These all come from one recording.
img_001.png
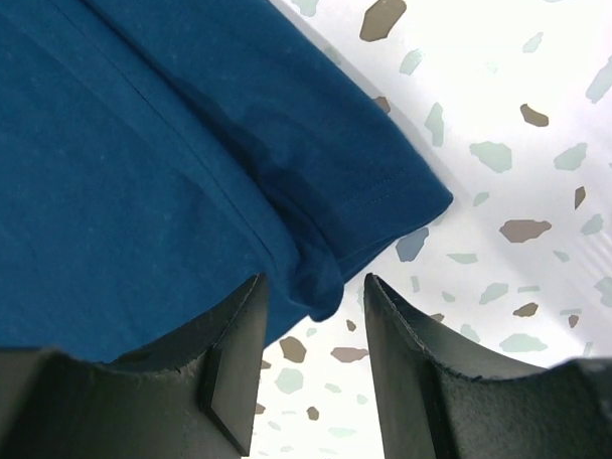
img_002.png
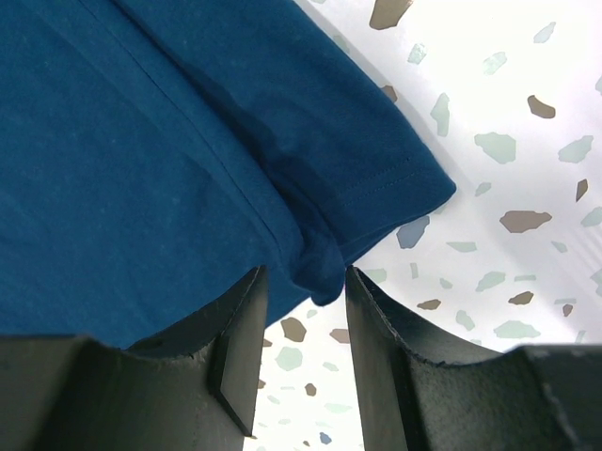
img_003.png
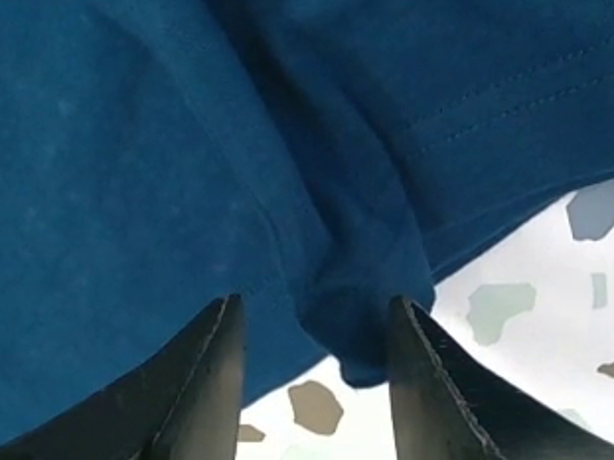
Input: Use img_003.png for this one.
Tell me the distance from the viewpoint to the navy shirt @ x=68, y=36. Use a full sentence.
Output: The camera's distance to the navy shirt @ x=68, y=36 comes out to 17.3 centimetres.
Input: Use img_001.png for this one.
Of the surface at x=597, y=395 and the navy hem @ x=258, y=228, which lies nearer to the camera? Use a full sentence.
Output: In the comparison between the surface at x=597, y=395 and the navy hem @ x=258, y=228, the closer to the camera is the surface at x=597, y=395.
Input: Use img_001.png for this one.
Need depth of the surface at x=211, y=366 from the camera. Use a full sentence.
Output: Seen from the camera, the surface at x=211, y=366 lies at a depth of 7.4 centimetres.
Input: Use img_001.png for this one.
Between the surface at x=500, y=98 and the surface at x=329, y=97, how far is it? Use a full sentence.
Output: From the surface at x=329, y=97 to the surface at x=500, y=98 it is 7.1 centimetres.
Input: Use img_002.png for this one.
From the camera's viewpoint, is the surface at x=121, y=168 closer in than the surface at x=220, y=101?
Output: no
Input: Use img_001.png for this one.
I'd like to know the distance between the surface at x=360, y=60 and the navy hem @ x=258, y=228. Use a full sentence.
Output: Between the surface at x=360, y=60 and the navy hem @ x=258, y=228, the distance is 8.7 centimetres.
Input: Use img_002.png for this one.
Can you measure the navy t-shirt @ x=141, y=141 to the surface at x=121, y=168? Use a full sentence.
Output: The distance of the navy t-shirt @ x=141, y=141 from the surface at x=121, y=168 is about 2.2 centimetres.
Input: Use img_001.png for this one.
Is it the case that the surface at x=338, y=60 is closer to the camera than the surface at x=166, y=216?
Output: yes
